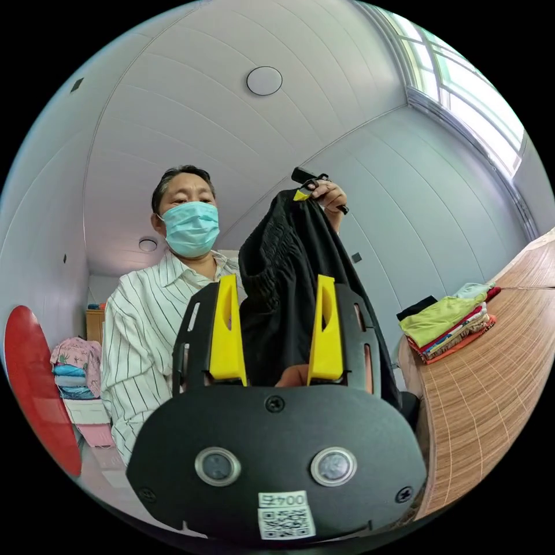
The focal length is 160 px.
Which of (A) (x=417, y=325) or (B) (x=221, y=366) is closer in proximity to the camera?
(B) (x=221, y=366)

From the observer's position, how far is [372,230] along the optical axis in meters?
1.790

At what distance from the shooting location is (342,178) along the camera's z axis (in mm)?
1991

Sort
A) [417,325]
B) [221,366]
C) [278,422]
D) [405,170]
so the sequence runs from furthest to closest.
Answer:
[405,170] > [417,325] > [221,366] > [278,422]

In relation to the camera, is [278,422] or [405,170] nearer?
[278,422]

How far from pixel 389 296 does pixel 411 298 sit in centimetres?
27.8

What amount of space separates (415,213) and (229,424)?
7.767 ft

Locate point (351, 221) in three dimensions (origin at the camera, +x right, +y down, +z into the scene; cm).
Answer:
(97.3, -82.3, 194.7)

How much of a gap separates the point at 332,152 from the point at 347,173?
1.824 ft

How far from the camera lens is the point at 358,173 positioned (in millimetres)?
1835

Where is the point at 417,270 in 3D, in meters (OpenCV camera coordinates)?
(1.620, -0.150, 1.472)

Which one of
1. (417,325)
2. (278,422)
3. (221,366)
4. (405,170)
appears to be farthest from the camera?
(405,170)

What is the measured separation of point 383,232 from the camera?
171.1cm

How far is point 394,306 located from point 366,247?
2.650 ft

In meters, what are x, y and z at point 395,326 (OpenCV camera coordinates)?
(1.419, 0.525, 1.623)

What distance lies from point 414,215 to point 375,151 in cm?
115.9

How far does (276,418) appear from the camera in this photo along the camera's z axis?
41 millimetres

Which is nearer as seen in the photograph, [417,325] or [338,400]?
[338,400]

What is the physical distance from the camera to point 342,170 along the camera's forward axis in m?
1.982

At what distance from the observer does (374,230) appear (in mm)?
1771

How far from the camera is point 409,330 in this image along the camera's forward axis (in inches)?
26.03

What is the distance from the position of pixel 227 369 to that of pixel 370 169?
8.804 feet

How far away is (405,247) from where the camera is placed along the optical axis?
5.091ft
